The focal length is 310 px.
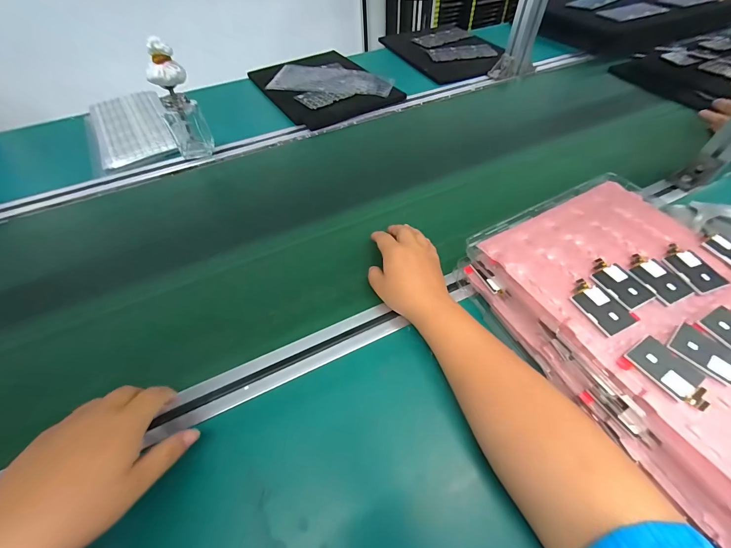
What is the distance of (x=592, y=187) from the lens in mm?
413

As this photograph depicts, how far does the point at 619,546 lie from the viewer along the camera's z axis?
19.1 centimetres

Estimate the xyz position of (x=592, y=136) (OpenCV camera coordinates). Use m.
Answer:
(0.440, -0.267, 0.607)

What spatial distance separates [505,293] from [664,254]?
17.1cm

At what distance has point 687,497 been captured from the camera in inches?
9.47

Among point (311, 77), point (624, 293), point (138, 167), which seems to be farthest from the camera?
point (311, 77)

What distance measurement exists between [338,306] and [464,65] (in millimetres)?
716

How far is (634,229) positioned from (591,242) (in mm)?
61

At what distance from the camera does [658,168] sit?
1.684 feet

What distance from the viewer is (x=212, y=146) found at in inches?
23.45

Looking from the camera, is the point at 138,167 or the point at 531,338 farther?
the point at 138,167

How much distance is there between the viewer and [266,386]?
0.327 m

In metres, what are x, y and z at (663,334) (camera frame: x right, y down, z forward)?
(0.269, 0.055, 0.283)

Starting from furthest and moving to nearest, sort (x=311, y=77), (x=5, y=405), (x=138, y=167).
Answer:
(x=311, y=77)
(x=138, y=167)
(x=5, y=405)

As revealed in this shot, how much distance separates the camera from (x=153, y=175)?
0.556 meters

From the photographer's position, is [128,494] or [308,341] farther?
[308,341]

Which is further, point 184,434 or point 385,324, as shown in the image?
point 385,324

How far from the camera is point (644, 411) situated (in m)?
0.254

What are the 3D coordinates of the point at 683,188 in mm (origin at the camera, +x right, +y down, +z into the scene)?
(493, -133, 486)

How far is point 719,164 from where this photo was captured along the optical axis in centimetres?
46.3

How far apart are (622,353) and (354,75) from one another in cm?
75.5

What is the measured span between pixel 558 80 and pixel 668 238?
0.582m

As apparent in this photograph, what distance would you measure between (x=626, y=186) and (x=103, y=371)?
0.761m
